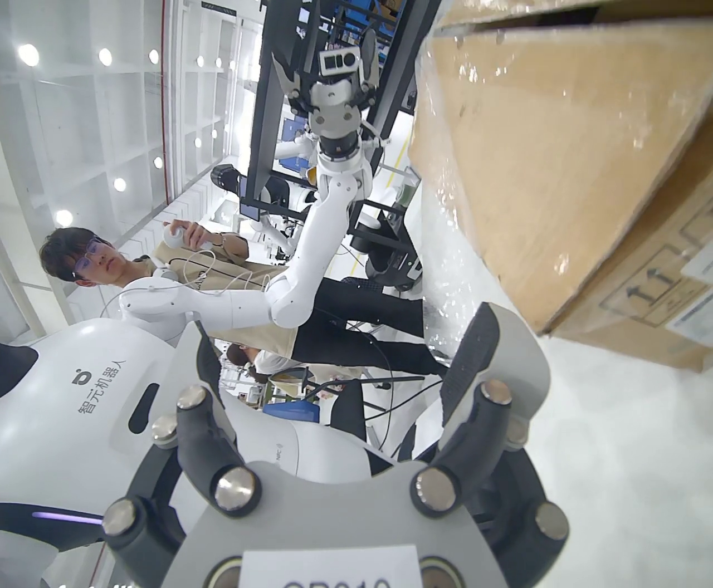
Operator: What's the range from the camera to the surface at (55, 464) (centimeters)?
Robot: about 25.3 cm
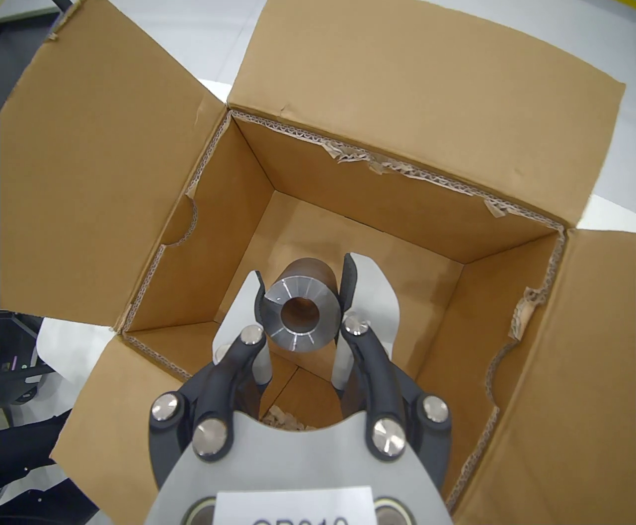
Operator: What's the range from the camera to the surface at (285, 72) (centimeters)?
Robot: about 20.6 cm
